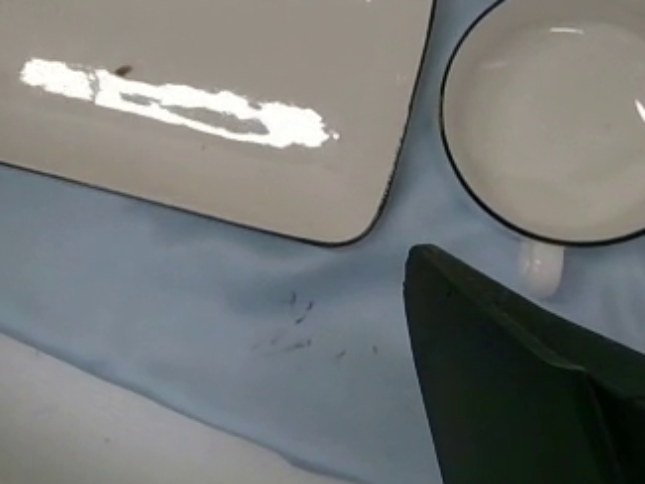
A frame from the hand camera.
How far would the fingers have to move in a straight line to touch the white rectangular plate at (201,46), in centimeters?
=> about 23.5 cm
